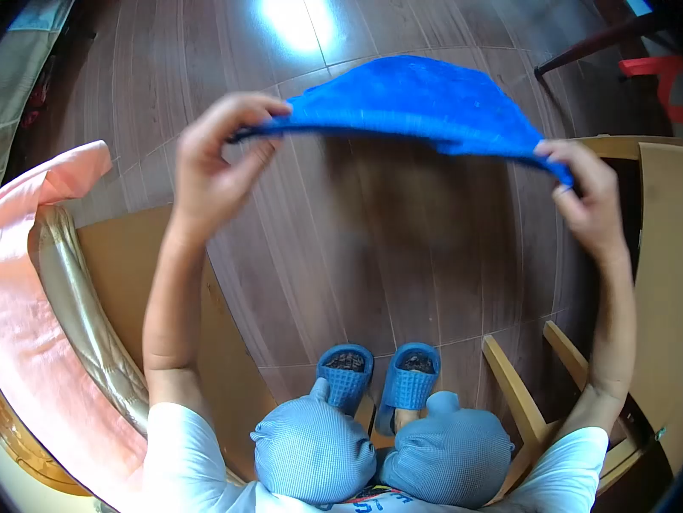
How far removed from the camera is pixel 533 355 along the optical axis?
489mm

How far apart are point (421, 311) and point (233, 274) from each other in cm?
40.0

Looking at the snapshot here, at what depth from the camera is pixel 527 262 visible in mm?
442

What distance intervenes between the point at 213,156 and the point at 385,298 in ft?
1.372

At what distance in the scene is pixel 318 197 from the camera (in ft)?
1.536

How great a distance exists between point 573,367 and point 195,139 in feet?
2.192

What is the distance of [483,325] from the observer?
19.41 inches

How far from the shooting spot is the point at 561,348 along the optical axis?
385 mm

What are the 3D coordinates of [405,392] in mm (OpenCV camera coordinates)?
(135, 283, 484)

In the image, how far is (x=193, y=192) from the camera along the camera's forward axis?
6.44 inches

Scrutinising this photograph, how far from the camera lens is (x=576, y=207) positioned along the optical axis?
0.166 metres

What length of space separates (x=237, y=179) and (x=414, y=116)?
0.161 m

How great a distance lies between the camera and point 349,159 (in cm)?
44.7

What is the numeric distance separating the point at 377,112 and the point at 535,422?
458 millimetres

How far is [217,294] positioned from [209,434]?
361 mm

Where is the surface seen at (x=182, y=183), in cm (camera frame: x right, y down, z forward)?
(-11.6, -5.3, 16.0)

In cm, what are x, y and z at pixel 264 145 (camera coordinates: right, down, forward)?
(-5.7, -8.3, 17.9)

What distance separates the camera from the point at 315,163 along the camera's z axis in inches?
17.64
